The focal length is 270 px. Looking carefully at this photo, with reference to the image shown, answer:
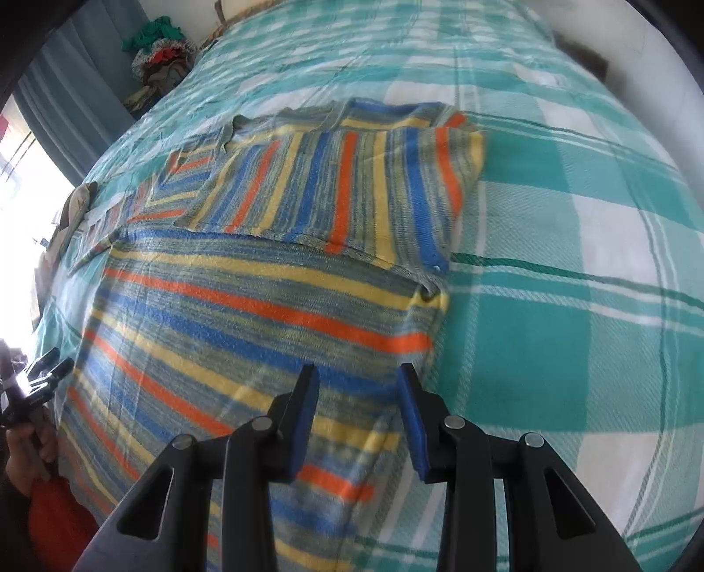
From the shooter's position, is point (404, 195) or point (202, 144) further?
point (202, 144)

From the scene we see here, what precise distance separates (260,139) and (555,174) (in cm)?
28.3

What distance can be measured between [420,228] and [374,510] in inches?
6.40

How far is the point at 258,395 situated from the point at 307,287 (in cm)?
6.9

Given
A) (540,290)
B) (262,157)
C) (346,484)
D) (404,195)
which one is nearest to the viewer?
(346,484)

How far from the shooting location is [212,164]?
25.2 cm

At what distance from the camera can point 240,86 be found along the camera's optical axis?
15.83 inches

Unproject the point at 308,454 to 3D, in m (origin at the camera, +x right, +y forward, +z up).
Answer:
(-0.024, 0.120, -0.076)

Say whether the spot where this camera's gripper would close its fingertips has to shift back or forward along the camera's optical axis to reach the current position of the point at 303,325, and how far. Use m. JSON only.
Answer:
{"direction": "forward", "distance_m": 0.021}

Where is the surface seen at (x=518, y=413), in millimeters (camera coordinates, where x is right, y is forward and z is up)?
(81, 109, -54)

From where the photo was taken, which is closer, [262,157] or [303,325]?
[303,325]

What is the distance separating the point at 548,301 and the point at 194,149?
430 mm

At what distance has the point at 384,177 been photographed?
18.3cm

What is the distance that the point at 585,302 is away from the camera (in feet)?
0.39

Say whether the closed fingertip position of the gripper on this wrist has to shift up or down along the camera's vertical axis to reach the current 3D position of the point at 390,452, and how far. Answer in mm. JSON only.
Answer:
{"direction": "down", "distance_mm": 34}

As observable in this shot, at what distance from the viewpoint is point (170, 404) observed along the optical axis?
0.477 feet

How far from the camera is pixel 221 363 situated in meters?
0.15

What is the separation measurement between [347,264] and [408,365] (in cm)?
7.5

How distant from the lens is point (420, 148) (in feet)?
0.61

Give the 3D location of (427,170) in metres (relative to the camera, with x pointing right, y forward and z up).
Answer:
(0.053, 0.177, 0.097)

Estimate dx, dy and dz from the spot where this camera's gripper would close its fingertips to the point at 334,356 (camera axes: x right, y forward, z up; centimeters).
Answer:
(-1.2, 1.0, 0.9)

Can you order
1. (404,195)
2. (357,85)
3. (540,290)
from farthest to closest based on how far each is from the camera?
1. (357,85)
2. (404,195)
3. (540,290)

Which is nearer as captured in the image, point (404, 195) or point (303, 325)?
point (303, 325)

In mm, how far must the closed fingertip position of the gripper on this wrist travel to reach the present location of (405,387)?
35

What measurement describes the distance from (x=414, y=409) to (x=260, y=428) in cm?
5.1

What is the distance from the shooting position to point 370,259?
160mm

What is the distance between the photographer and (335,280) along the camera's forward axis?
15.9 centimetres
